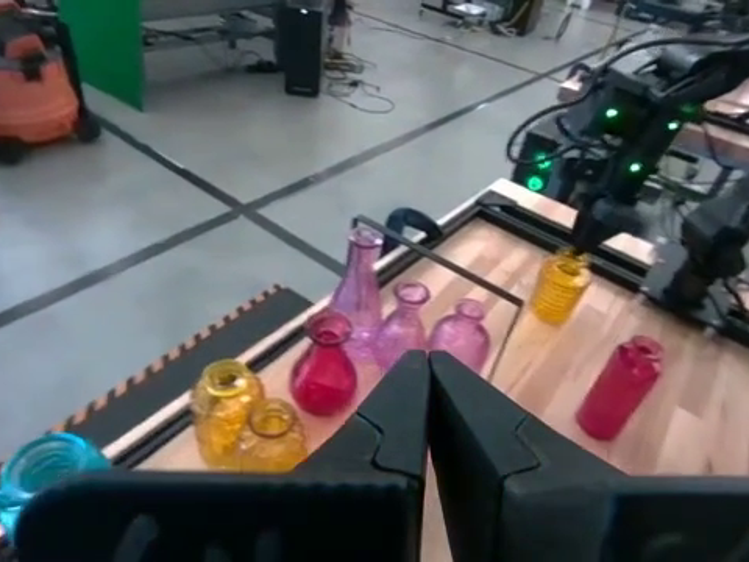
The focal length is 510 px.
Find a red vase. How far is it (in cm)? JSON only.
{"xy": [325, 377], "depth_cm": 47.5}
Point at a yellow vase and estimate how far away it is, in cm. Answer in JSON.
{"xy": [273, 437], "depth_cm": 36.8}
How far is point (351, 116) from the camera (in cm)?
339.2
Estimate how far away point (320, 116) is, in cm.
332.3
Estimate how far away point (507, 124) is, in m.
3.662
